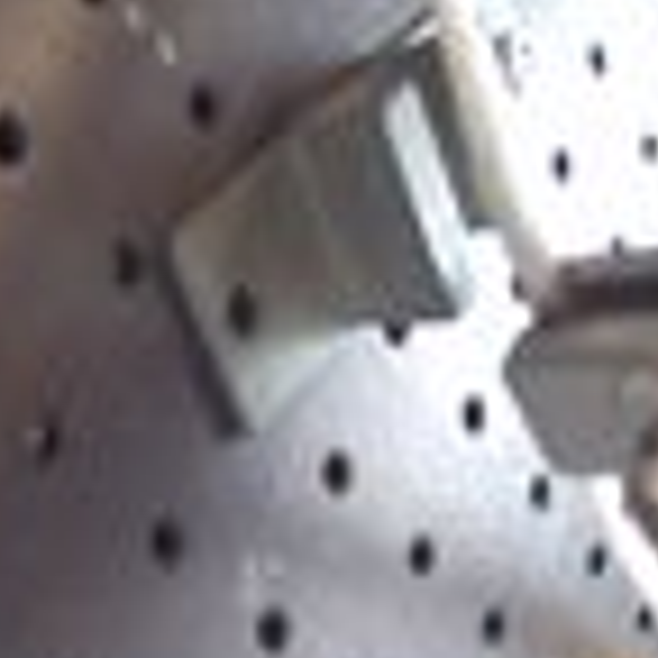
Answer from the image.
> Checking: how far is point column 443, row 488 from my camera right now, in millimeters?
approx. 189 mm
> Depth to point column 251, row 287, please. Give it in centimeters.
approx. 16.0 cm
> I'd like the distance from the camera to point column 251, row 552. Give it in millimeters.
approx. 163 mm
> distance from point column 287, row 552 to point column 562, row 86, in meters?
approx. 0.101 m
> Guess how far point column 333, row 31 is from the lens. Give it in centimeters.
approx. 17.3 cm
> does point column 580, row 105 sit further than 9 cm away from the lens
yes
